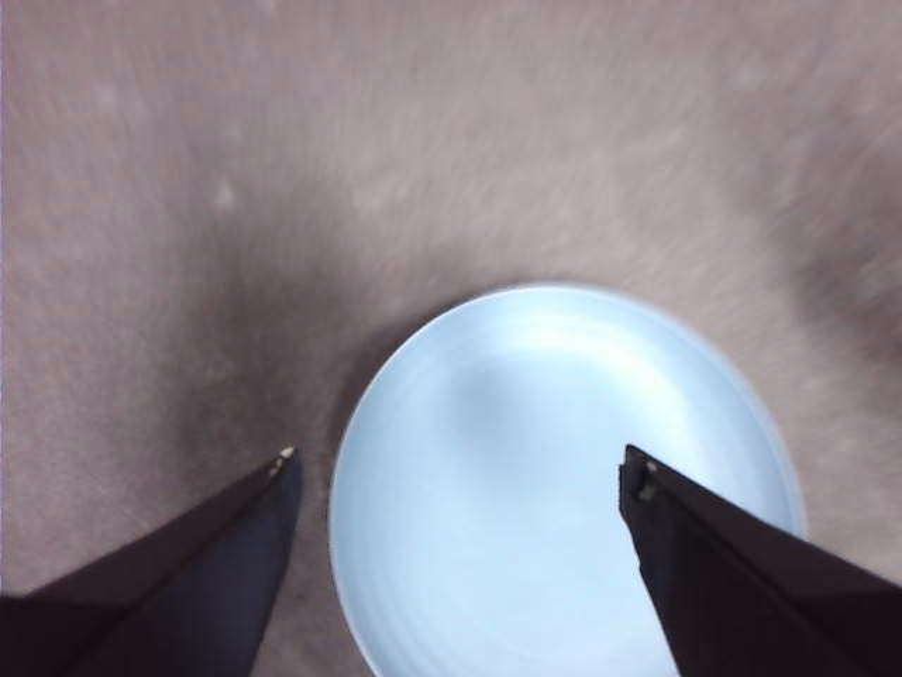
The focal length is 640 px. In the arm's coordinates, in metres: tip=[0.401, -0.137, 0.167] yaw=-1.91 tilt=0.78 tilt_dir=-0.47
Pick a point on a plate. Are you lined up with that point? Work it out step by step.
Plate: at (484, 557)
Spot straight below the gripper: (416, 548)
Offset right in the picture ≈ 0.030 m
Offset up in the picture ≈ -0.003 m
Picture right, in the arm's axes = (cos(yaw), sin(yaw)) = (cos(-1.91), sin(-1.91)) = (-0.333, -0.943)
Picture up, in the arm's axes = (-sin(yaw), cos(yaw)) = (0.943, -0.333)
Move = offset right * picture right + offset up * picture up = 0.030 * (-0.333, -0.943) + (-0.003) * (0.943, -0.333) = (-0.013, -0.027) m
New position = tip + move = (0.401, -0.137) + (-0.013, -0.027) = (0.388, -0.164) m
Distance to move = sqrt((-0.013)^2 + (-0.027)^2) = 0.030 m
Lined up (within 0.02 m)? 0.030 >= 0.02, so no
